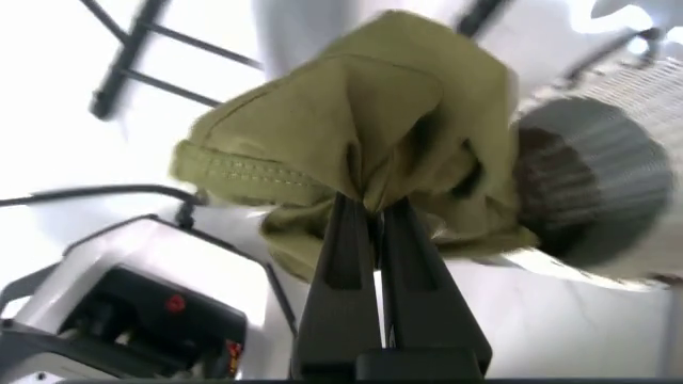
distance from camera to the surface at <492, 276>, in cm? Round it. approx. 91 cm
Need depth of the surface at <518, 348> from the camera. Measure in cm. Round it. approx. 90 cm
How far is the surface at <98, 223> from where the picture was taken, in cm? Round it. approx. 85 cm
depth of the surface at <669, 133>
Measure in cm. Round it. approx. 63 cm
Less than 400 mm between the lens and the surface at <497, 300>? no
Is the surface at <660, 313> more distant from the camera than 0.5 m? yes
